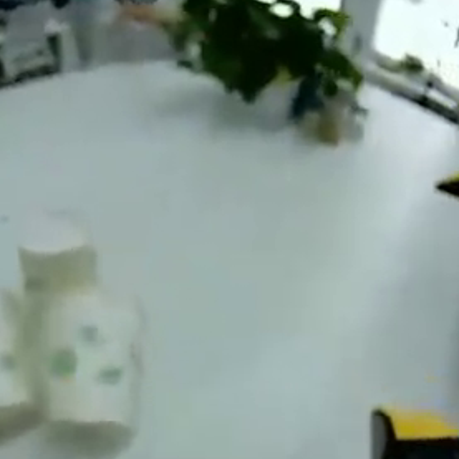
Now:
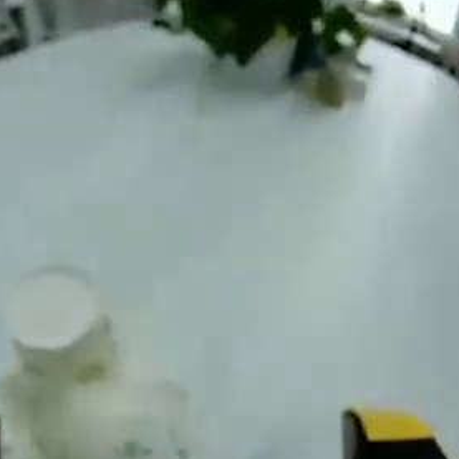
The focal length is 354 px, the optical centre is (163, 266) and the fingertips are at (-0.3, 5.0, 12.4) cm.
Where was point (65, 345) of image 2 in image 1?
[59, 256]
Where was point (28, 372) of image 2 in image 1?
[30, 289]
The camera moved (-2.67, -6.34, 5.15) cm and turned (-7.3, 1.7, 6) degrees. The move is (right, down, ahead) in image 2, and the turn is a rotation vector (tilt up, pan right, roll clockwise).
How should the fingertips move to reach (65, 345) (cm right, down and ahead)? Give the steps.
Same point in image 1: (59, 256)
Lens distortion: small
Corrected for the turn = (59, 256) rotated by (7.3, -1.7, -6) degrees = (44, 222)
Shift in y = 222 - 345 = -123 px
Pixels from centre = 222 - 266 = -44 px
Depth = (focal length * move down - pixels from centre * move ahead) / shift = (354 * (-6.34) - (-44) * 5.15) / (-123) = (-2244.36 - (-226.6)) / (-123) = -2017.76 / (-123) = 16.4 cm
Right of the camera ≈ -4.7 cm
Down from the camera ≈ 3.8 cm
Offset = (right, down, depth) - fingertips = (-4.7, 3.8, 16.4) - (-0.3, 5.0, 12.4) = (-4.4, -1.2, 4.0) cm
Between the fingers? no
